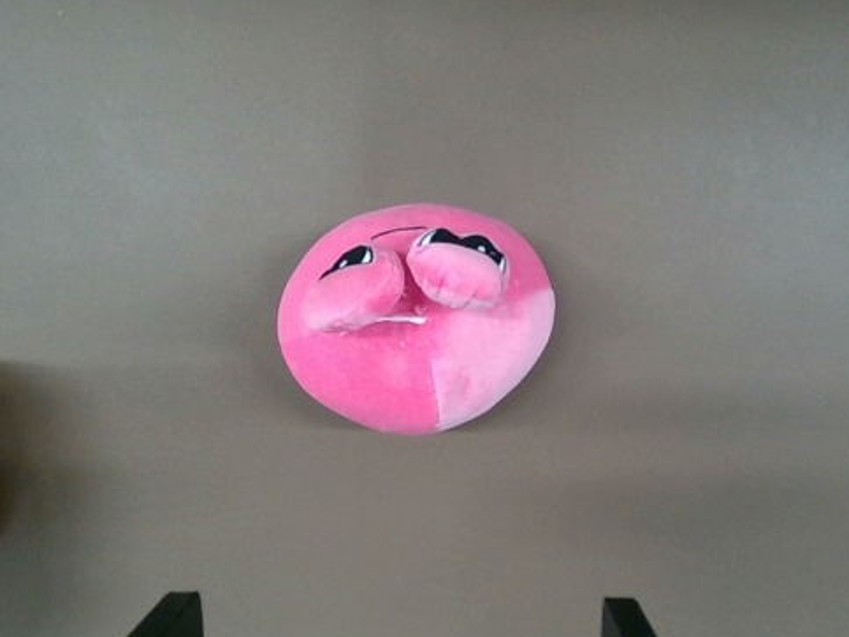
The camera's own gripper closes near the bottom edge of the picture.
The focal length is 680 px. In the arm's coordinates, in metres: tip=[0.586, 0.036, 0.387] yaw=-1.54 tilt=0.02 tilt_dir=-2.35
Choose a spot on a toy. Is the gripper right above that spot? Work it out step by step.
Toy: at (417, 319)
Going straight down, the gripper lands at: (427, 409)
Gap right in the image ≈ -0.004 m
Gap up in the image ≈ 0.057 m
Image right, in the arm's axes = (cos(yaw), sin(yaw)) = (cos(-1.54), sin(-1.54)) = (0.031, -1.000)
Image up, in the arm's axes = (-sin(yaw), cos(yaw)) = (1.000, 0.031)
Move = gap right × image right + gap up × image up = -0.004 × (0.031, -1.000) + 0.057 × (1.000, 0.031) = (0.057, 0.006) m
Goal = tip + move = (0.586, 0.036) + (0.057, 0.006) = (0.643, 0.042) m
Length of the move = √(0.057² + 0.006²) = 0.057 m
Lined up (within 0.02 m)? 0.057 ≥ 0.02, so no
